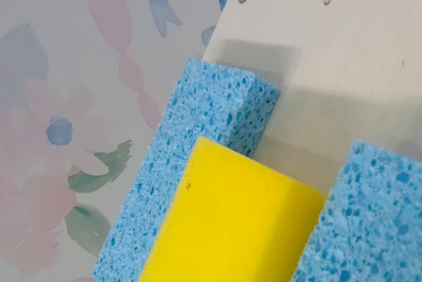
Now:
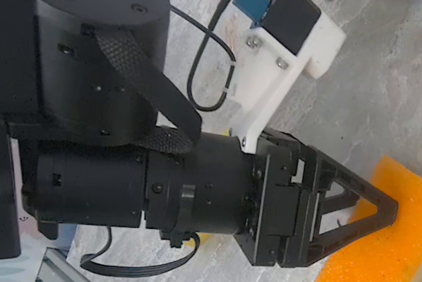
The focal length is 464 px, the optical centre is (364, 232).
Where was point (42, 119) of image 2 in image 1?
moved
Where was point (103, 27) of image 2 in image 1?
moved
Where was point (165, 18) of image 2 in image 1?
moved
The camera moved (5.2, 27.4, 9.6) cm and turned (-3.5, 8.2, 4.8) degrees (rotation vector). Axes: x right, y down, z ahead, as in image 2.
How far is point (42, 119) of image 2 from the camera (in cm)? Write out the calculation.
In image 1: it moved, so can't triangulate
Depth by eye ~ 20.0 cm
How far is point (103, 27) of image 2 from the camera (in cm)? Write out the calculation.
In image 1: it moved, so can't triangulate
Depth by eye ~ 17.8 cm
